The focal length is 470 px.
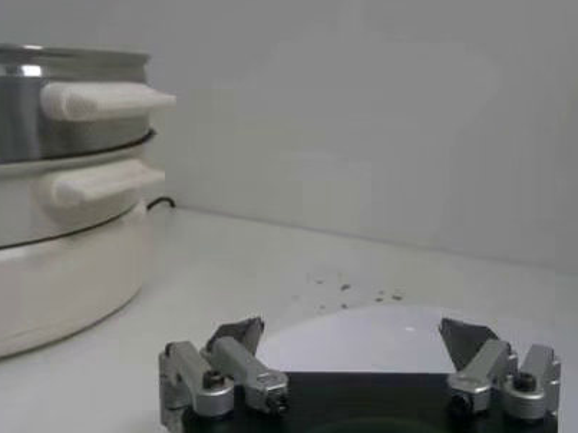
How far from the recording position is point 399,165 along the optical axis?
591 mm

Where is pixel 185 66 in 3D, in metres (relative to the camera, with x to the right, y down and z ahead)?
(-0.142, -0.209, 0.670)

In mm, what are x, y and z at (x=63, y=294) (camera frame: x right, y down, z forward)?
(-169, 59, 370)

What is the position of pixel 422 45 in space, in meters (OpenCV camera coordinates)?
(0.157, -0.202, 0.540)

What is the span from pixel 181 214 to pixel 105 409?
41.3 centimetres

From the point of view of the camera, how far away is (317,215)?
0.656 m

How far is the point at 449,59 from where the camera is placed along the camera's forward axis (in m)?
0.533

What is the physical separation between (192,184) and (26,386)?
41.5 centimetres

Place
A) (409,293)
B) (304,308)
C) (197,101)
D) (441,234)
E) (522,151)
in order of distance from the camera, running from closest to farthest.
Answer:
(304,308)
(409,293)
(522,151)
(441,234)
(197,101)

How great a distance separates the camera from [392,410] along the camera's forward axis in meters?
0.144

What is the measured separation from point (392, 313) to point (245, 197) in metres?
0.349

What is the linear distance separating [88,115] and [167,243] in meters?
0.302

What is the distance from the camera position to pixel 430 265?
55.5 cm

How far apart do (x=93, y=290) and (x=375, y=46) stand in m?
0.409

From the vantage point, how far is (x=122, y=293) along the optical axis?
424 mm

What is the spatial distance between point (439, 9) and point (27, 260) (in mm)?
478

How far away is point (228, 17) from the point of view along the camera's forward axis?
62.6 cm

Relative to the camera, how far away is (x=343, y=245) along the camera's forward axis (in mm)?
609

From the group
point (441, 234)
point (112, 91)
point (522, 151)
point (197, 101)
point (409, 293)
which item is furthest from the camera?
point (197, 101)

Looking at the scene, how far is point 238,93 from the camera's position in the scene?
65.0cm

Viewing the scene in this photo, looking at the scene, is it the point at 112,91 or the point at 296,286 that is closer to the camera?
the point at 112,91

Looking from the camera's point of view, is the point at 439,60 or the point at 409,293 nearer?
the point at 409,293

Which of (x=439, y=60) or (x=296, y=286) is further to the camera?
(x=439, y=60)
